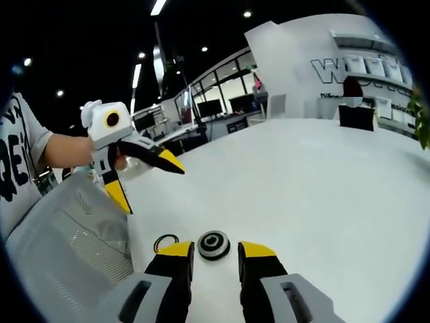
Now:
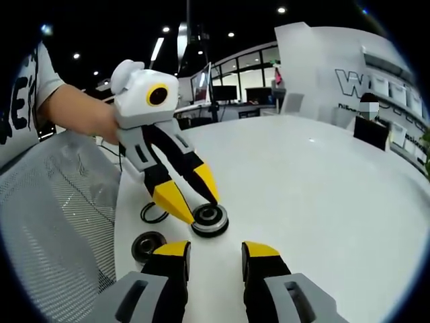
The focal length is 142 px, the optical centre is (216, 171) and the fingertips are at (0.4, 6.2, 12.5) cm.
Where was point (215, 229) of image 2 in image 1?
[218, 253]
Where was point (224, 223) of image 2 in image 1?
[225, 247]
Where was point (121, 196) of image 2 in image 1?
[131, 233]
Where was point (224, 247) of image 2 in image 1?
[226, 267]
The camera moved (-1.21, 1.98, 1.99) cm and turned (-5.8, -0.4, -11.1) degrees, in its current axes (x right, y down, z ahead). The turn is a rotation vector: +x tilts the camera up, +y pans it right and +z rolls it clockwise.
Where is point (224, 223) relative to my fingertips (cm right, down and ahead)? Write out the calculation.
In image 1: (225, 247)
Lens distortion: small
Without the rotation = (225, 247) rotated by (5.8, 0.4, 11.1) degrees = (213, 230)
Disparity in x = 213 - 224 = -11 px
Pixels from centre = 213 - 216 = -3 px
Depth = (focal length * move right - pixels from centre * move ahead) / disparity = (142 * (-1.21) - (-3) * 1.99) / (-11) = (-171.82 - (-5.97)) / (-11) = -165.85 / (-11) = 15.1 cm
Right of the camera: about 0.9 cm
Down from the camera: about 5.9 cm
From the fingertips = (right, down, depth) - fingertips = (0.9, 5.9, 15.1) - (0.4, 6.2, 12.5) = (0.5, -0.3, 2.6) cm
Between the fingers? no
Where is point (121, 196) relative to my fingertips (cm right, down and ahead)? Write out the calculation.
In image 1: (131, 233)
Lens distortion: too large to triangulate
Depth: about 22.2 cm
Right of the camera: about -17.9 cm
Down from the camera: about 4.8 cm
From the fingertips = (right, down, depth) - fingertips = (-17.9, 4.8, 22.2) - (0.4, 6.2, 12.5) = (-18.3, -1.4, 9.7) cm
Between the fingers? no
